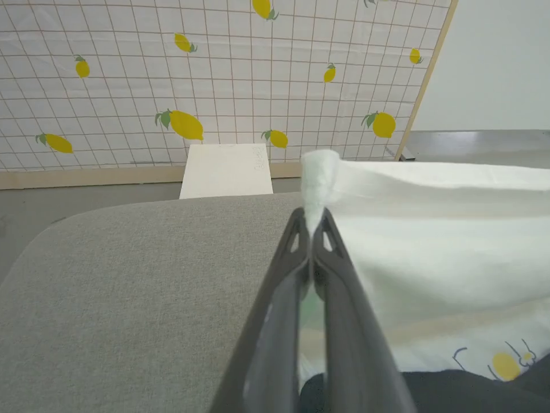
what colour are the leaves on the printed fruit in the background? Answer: green
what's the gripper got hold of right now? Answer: a piece of white fabric
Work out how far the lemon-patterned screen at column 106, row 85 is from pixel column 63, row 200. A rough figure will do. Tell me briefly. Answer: Straight-line distance, the lemon-patterned screen at column 106, row 85 to pixel column 63, row 200: 16 in.
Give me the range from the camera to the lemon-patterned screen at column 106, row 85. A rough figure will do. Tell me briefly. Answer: The distance from the camera to the lemon-patterned screen at column 106, row 85 is 27 in.
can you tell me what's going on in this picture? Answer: a gripper is pinching a white cloth over a grey surface, with a lemon-print grid backdrop behind it.
